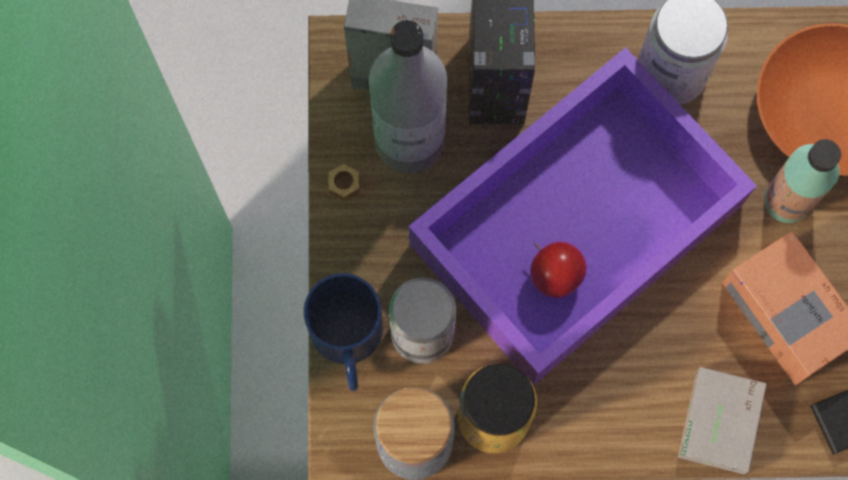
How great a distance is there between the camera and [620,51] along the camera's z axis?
1.727 metres

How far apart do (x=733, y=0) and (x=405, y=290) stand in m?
1.425

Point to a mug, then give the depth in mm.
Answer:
(344, 321), 1647 mm

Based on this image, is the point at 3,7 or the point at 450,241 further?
the point at 450,241

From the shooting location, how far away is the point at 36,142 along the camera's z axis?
1.284m

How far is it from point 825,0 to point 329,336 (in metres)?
1.470

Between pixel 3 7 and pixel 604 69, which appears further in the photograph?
pixel 604 69

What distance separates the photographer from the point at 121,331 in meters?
1.637

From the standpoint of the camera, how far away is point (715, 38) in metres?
1.582

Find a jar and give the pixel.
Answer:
(414, 432)

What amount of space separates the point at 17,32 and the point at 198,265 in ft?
3.332

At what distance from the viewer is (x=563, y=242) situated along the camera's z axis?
1.624 metres

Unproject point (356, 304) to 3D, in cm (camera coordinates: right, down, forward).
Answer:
(-7.1, 6.8, 165.1)

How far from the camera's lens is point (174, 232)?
2.009m

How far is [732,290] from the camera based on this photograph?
5.390 ft

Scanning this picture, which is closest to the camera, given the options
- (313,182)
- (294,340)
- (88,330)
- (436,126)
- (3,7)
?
(3,7)

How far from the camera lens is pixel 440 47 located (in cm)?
172.8

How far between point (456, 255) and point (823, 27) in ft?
1.535

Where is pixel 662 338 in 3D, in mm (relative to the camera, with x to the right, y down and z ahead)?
(251, 104, 1647)
